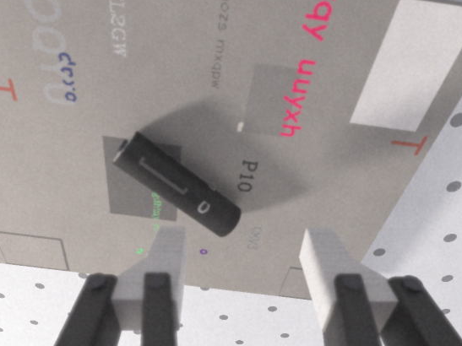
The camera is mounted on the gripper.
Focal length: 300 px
left or right for the battery near (176,184)
Return JSON.
=> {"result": "left"}
How far does the hand have to reach forward to get level with the battery near (176,184), in centimetres? Return JSON.
=> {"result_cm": 1.5}
Is the book near (210,97) less than 8 centimetres from where the fingers end? Return JSON.
=> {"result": true}
What side-to-side motion aligns the claw with the surface at (171,39), in centimetres? Return JSON. Count left as positive.
=> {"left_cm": 2.3}
If we only count the gripper's forward direction, how far is the surface at (459,219) from the fingertips, in centimetres? Return JSON.
=> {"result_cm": 3.8}
